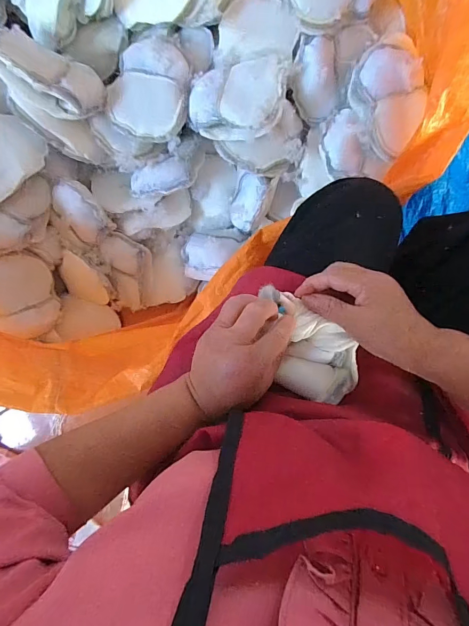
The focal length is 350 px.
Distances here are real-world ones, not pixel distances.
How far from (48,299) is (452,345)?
72.0cm

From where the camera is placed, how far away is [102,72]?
2.208 feet

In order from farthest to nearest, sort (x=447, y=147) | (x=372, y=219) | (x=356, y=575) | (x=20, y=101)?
(x=20, y=101) > (x=447, y=147) > (x=372, y=219) > (x=356, y=575)

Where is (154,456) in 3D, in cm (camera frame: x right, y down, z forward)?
(-7.4, 13.4, 33.0)

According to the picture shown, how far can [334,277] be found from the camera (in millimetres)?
344

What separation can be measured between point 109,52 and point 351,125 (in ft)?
1.557

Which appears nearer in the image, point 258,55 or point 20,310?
point 258,55

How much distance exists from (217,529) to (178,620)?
4.4cm

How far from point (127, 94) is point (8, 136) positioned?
0.696ft

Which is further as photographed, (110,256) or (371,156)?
(110,256)

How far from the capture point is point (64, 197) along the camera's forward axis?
65.0cm

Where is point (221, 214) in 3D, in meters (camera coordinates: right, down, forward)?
(-0.028, -0.211, 0.757)

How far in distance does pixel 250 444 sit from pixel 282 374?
12.2 centimetres

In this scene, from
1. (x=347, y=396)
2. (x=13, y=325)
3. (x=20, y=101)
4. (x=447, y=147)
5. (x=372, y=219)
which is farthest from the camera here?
(x=13, y=325)

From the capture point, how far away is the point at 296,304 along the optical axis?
0.374 metres

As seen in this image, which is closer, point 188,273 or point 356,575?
point 356,575

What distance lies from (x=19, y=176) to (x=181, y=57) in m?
0.350

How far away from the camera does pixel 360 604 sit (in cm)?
16.4

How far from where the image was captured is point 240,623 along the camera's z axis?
0.158 meters

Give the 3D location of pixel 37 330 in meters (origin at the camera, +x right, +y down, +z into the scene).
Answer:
(-0.399, 0.035, 0.713)

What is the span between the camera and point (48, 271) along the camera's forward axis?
0.724 meters

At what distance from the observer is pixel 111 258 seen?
0.736 meters

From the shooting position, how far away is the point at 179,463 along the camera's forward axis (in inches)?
11.27
